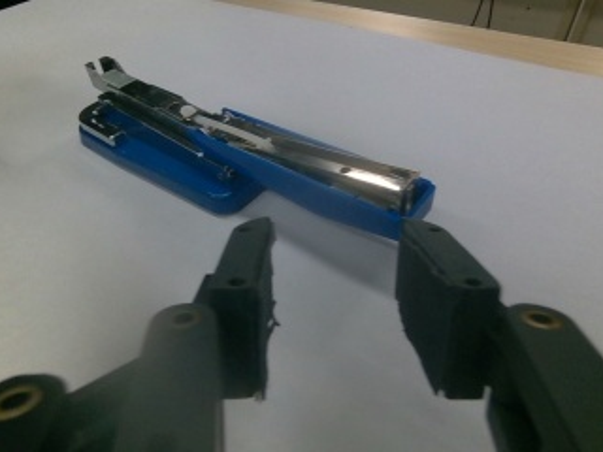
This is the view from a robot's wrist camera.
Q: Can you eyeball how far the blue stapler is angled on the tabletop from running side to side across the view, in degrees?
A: roughly 37°
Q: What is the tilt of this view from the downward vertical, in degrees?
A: roughly 44°
